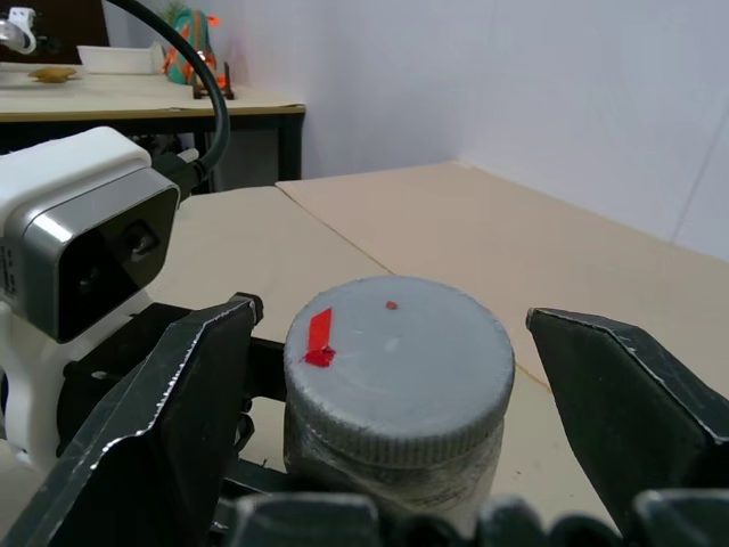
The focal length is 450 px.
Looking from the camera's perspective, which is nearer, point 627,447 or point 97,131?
point 627,447

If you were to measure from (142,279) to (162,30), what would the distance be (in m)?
0.11

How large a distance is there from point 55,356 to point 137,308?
0.03m

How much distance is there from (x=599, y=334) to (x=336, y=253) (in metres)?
0.44

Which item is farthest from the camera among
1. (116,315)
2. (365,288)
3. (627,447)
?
(116,315)

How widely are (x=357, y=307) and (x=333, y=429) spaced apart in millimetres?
27

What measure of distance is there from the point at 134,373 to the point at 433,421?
0.05 meters

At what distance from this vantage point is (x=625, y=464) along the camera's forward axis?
7.1cm

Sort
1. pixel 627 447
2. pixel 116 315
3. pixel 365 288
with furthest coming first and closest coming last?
pixel 116 315 > pixel 365 288 > pixel 627 447

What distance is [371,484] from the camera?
72 millimetres

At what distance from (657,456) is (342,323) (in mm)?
55

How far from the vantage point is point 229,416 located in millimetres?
83

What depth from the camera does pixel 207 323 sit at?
0.08m

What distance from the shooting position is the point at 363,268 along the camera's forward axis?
1.584 ft

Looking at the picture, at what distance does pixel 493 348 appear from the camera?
0.297ft

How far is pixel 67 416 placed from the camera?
132 mm

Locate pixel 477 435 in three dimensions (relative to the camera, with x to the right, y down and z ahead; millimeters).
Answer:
(21, 29, 79)

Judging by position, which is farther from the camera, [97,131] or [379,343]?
[97,131]

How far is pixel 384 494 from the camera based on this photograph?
0.244 ft

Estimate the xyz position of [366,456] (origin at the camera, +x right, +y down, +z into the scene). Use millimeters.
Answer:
(1, 29, 71)

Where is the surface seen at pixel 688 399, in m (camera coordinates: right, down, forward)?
(0.045, 0.018, 0.061)

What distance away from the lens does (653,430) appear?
6.5cm

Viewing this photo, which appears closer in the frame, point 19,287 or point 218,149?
point 19,287
